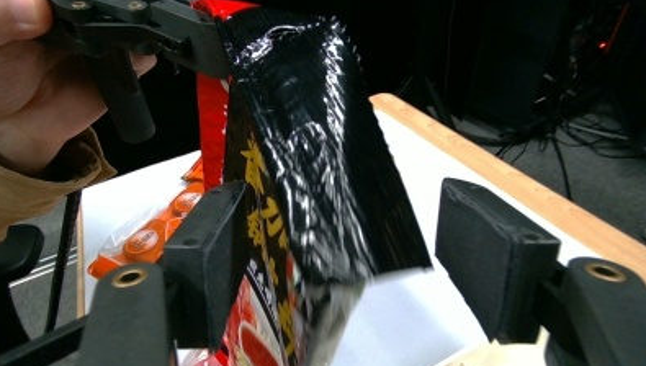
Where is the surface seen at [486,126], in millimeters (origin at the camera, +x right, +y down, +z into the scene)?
(794, -275, 1744)

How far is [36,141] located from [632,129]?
204.5 centimetres

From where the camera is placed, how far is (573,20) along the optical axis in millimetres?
1471

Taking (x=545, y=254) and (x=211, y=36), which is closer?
(x=545, y=254)

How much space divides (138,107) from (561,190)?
1582mm

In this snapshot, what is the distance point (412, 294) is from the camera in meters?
0.366

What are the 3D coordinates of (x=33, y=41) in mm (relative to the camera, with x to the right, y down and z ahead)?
(-146, -72, 174)

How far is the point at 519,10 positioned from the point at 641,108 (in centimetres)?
69.8

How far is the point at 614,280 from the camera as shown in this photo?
6.2 cm

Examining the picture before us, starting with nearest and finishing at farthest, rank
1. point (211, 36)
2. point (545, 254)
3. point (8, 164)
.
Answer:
point (545, 254), point (211, 36), point (8, 164)

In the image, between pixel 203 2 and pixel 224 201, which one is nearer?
pixel 224 201

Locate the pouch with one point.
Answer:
(311, 147)

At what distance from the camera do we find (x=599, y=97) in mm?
1808

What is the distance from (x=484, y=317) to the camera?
0.264 feet

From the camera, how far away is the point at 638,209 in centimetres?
130.7

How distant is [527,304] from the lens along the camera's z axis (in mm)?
72

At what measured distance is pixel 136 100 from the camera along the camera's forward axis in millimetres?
227
